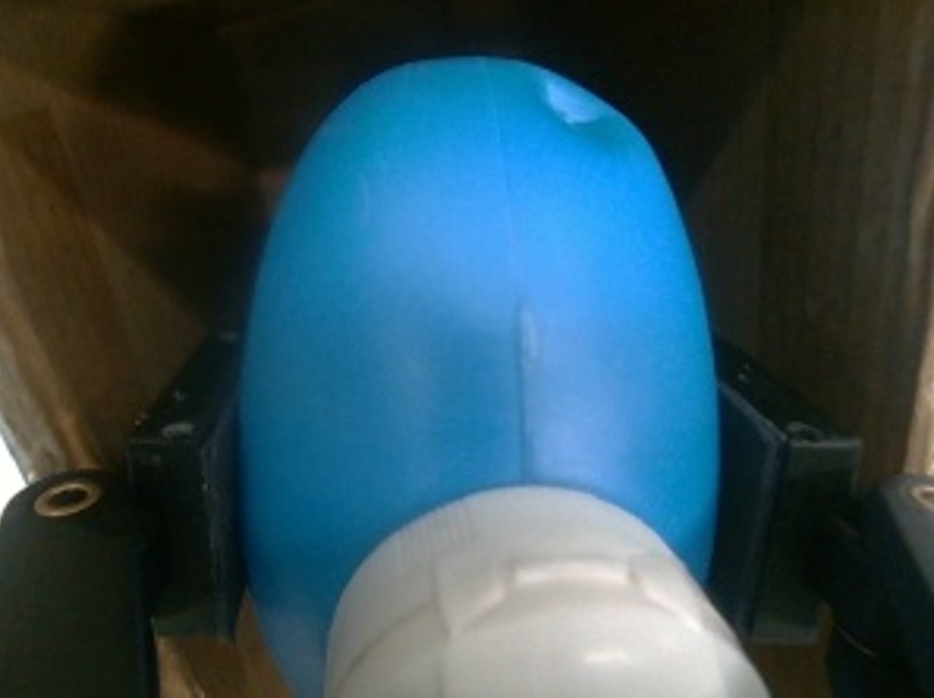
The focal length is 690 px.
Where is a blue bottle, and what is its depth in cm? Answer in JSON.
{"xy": [479, 356], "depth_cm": 7.1}
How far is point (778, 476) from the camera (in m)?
0.076
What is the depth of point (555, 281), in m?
0.074
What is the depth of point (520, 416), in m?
0.071
